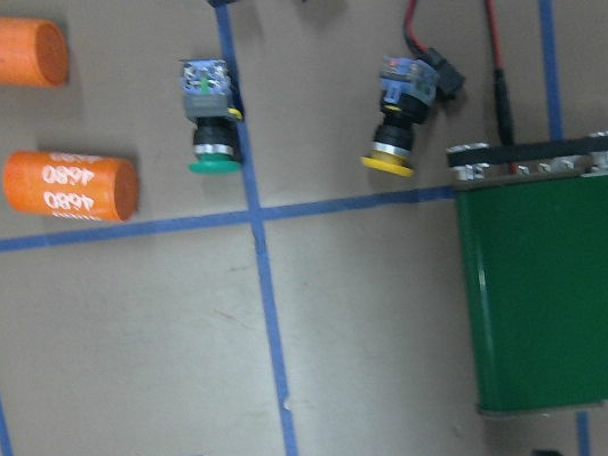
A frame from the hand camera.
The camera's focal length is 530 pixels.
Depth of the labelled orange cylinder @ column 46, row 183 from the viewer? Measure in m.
0.373 m
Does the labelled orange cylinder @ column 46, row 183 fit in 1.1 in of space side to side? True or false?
false
